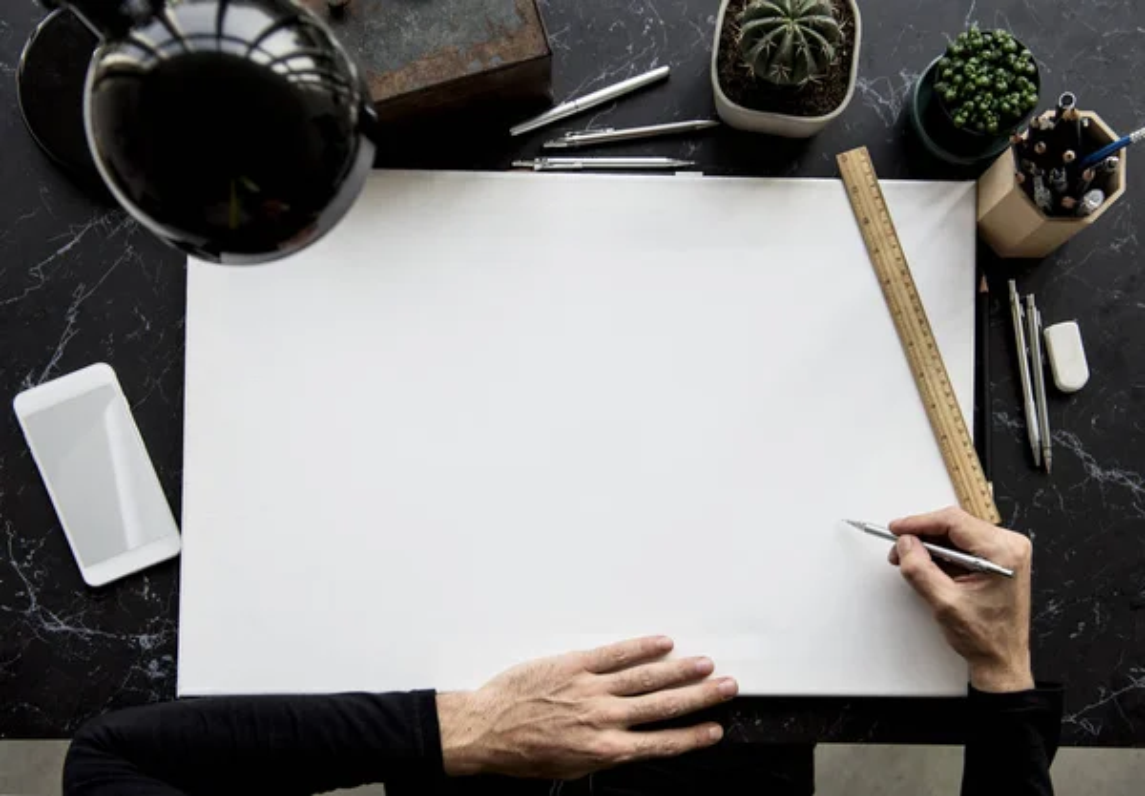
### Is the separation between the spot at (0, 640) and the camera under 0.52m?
no

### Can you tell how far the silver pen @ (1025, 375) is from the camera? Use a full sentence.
The photo places the silver pen @ (1025, 375) at a depth of 1.138m.

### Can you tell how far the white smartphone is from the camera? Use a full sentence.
From the lens, the white smartphone is about 1.128m away.

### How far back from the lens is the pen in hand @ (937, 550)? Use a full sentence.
From where the picture was taken, the pen in hand @ (937, 550) is about 1.083m away.

